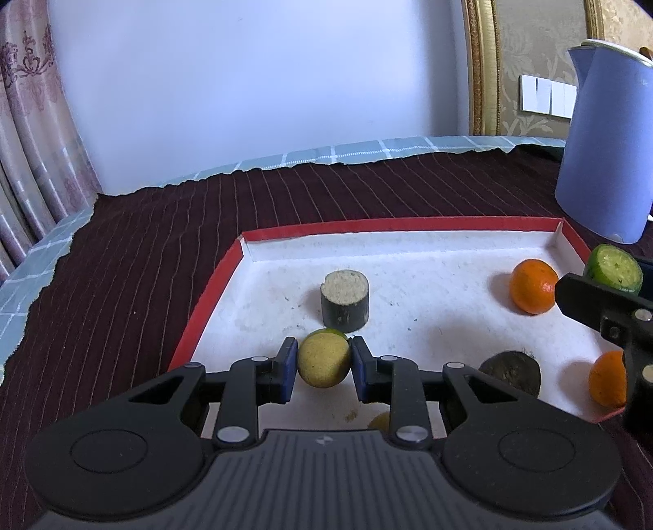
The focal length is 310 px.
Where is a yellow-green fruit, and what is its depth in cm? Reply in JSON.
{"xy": [323, 357], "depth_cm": 12.9}
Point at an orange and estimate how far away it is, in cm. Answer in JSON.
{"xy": [534, 278], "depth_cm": 18.0}
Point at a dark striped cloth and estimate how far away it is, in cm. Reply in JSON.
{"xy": [105, 328], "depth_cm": 24.8}
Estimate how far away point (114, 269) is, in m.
0.33
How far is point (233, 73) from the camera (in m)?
0.64
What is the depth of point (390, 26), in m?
0.53
